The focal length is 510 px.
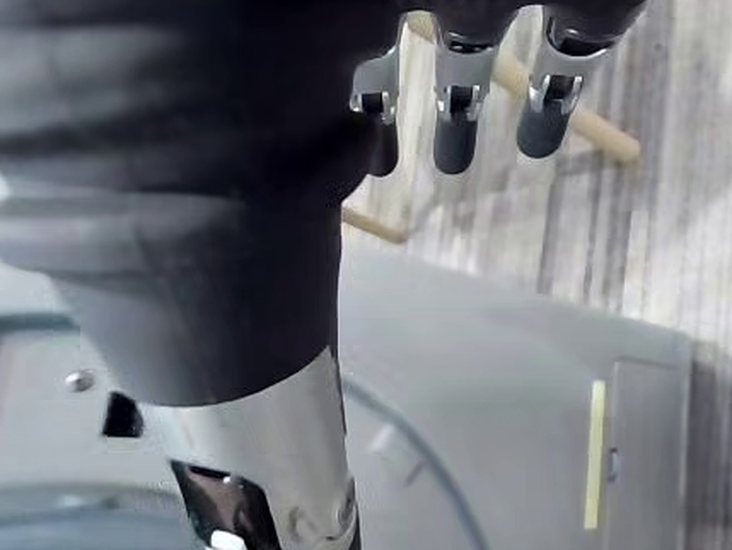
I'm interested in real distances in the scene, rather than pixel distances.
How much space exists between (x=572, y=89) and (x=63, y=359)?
8.57 inches

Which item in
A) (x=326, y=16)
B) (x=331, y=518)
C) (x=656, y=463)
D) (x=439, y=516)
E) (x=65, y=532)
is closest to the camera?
(x=326, y=16)

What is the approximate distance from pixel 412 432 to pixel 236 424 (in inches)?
10.33

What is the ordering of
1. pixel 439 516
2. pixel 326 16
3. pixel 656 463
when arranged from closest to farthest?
pixel 326 16 < pixel 439 516 < pixel 656 463

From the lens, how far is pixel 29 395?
0.703 ft

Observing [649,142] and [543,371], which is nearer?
[543,371]

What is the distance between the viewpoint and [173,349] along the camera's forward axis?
0.062 m

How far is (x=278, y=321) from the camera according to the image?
0.064 metres

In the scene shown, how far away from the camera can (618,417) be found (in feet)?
1.374

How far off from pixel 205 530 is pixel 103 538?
7.30 inches

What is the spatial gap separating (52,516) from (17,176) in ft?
0.704

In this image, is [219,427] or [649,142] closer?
[219,427]

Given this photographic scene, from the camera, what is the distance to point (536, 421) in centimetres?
37.9

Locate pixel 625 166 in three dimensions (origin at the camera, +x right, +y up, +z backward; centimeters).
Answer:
(27.2, 11.4, -52.9)

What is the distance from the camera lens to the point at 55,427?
8.58 inches

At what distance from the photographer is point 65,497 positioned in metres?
0.218

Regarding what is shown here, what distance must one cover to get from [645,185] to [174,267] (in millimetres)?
549

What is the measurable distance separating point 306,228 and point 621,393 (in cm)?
44.1

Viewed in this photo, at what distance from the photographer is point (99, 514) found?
0.225m

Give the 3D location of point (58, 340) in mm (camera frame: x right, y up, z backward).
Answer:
(-126, -27, -221)

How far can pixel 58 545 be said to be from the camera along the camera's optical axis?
21.6 centimetres

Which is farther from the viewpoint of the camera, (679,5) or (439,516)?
(679,5)

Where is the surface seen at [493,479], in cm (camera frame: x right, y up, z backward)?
(8.8, -14.0, -34.9)
